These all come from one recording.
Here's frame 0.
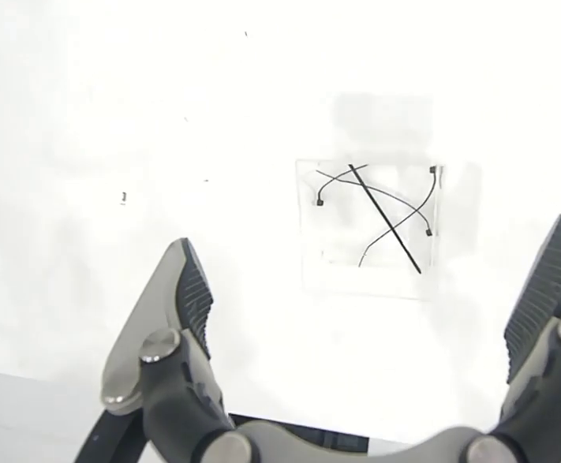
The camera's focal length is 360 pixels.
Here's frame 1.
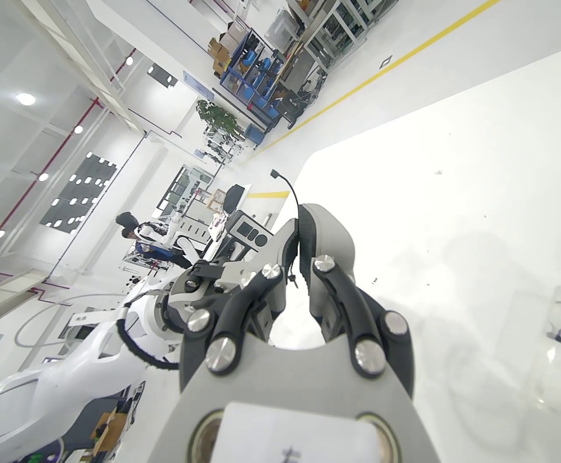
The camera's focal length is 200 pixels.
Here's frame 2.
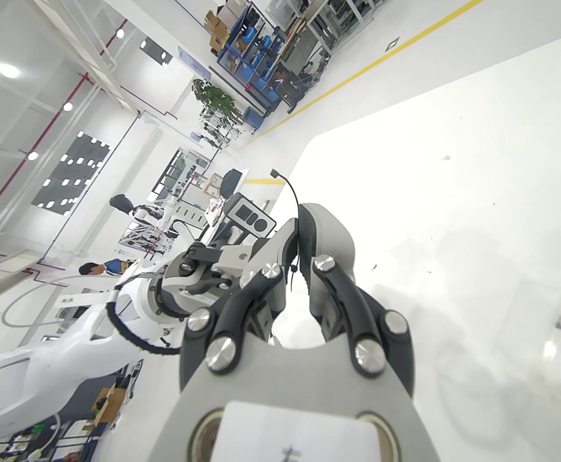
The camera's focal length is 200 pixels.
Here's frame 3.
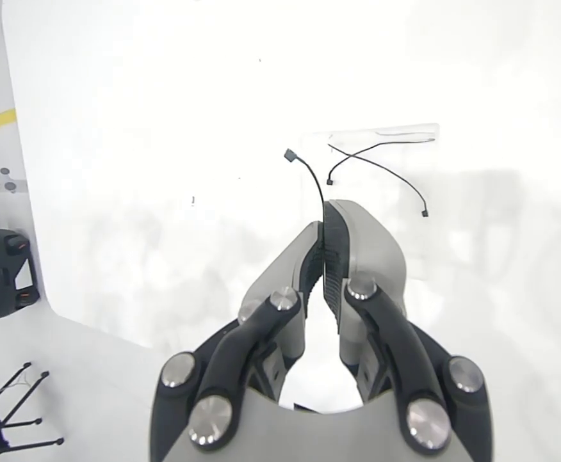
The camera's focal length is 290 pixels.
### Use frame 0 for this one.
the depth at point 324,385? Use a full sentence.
Point 324,385 has a depth from the camera of 32.4 cm.

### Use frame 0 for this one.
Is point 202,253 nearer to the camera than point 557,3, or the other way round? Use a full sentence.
Checking point 557,3 against point 202,253, the one with less depth is point 557,3.

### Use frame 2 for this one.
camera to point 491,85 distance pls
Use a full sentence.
Point 491,85 sits 30.9 cm from the camera.

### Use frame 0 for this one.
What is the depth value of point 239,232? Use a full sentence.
The depth of point 239,232 is 30.1 cm.

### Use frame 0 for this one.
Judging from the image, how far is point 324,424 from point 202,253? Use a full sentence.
Taking depth into account, point 324,424 and point 202,253 are 19.6 cm apart.

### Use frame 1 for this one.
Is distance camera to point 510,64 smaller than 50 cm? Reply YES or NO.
NO

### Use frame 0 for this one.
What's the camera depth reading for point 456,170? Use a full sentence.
Relative to the camera, point 456,170 sits at a depth of 22.0 cm.

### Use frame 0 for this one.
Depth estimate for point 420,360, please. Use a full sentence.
Seen from the camera, point 420,360 lies at a depth of 28.0 cm.

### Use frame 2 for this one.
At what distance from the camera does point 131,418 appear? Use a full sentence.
Along the camera's viewing axis, point 131,418 is 248.5 cm out.

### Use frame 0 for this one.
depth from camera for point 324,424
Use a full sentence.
Seen from the camera, point 324,424 lies at a depth of 33.8 cm.

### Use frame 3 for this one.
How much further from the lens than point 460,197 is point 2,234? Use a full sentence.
Seen from the camera, point 2,234 lies further off than point 460,197 by about 232.0 cm.

